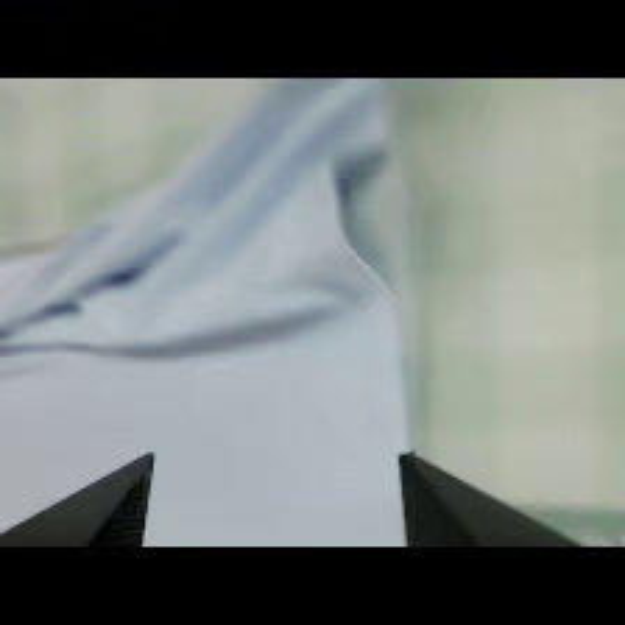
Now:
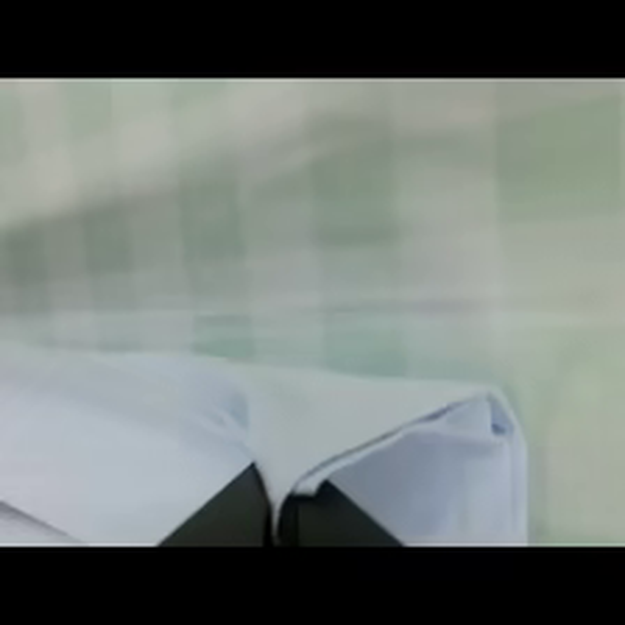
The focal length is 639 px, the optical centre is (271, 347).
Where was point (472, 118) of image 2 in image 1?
out of view
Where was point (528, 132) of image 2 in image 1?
out of view
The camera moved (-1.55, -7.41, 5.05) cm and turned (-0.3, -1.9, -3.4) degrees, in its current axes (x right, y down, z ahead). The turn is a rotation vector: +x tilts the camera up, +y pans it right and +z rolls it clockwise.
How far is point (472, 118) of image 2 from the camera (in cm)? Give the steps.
Match in image 1: out of view, so can't triangulate
Depth by eye ≈ 23.8 cm
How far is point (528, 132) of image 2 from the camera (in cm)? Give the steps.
Match in image 1: out of view, so can't triangulate
Depth by eye ≈ 22.8 cm
